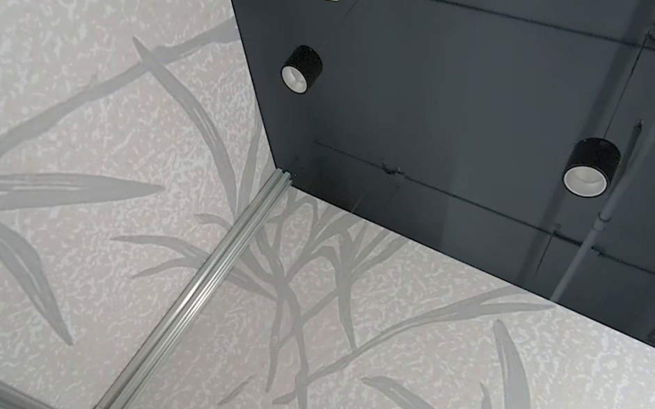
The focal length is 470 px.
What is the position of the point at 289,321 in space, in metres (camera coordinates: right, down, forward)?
(-0.067, 0.193, 0.801)

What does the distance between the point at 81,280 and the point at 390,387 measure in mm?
478

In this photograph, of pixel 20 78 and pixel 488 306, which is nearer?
pixel 20 78

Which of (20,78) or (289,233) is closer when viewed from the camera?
(20,78)

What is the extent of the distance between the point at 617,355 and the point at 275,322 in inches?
21.27

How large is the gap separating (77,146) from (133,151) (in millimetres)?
84

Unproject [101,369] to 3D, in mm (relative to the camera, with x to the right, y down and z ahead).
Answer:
(-355, 243, 699)

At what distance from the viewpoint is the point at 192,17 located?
644 mm

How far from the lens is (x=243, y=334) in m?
0.793

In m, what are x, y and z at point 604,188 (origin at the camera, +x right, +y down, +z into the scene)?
(1.062, -0.048, 1.866)

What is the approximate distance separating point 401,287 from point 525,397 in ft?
0.821

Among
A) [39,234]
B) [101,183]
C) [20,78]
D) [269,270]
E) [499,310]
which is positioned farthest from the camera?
[269,270]

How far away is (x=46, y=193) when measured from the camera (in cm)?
53.8

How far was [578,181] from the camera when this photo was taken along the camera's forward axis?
191.8 centimetres

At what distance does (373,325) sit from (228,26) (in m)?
0.491

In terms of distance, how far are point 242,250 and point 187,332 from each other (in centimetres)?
17.8

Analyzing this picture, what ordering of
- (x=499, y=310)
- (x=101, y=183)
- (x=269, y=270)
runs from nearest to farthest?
1. (x=101, y=183)
2. (x=499, y=310)
3. (x=269, y=270)

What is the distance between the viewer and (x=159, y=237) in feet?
2.378

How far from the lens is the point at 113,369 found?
0.723m

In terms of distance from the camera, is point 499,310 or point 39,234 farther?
point 499,310

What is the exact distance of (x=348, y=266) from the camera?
2.795 ft

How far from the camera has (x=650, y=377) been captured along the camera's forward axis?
27.02 inches

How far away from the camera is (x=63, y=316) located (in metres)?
0.609
